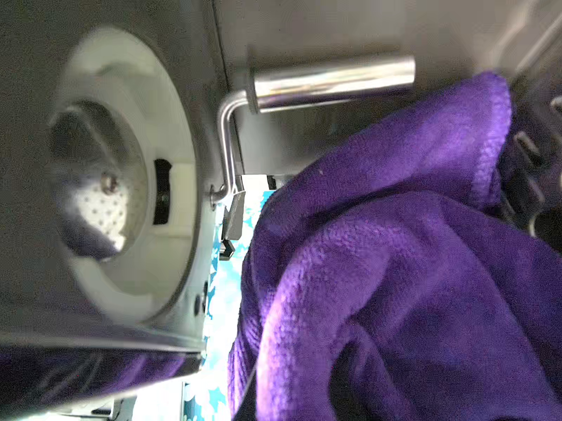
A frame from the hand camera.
If I'm looking through this camera, how far away is the boxy silver espresso machine at (309, 25) (cm)? Use a full sentence.
Answer: The image puts the boxy silver espresso machine at (309, 25) at a depth of 7.4 cm.
How far does the camera sit from the spot at (409, 72) (cm)? Use a full sentence.
Answer: In this image, the depth of the spot at (409, 72) is roughly 7.7 cm.
I need to know: is the spot at (476, 360) over 10 cm from the camera? (yes/no)
Answer: No.
So how far away from us is the spot at (368, 185) in this picture (cm)? Use a full sentence.
Answer: The spot at (368, 185) lies at roughly 7.8 cm from the camera.
Tell me the distance from the camera to the spot at (531, 101). I need it in cm. Use a full sentence.
Answer: From where the picture was taken, the spot at (531, 101) is about 7.9 cm away.
Camera-to-spot at (301, 60) range (cm)? Use a full sentence.
Answer: The spot at (301, 60) has a depth from the camera of 8.3 cm.
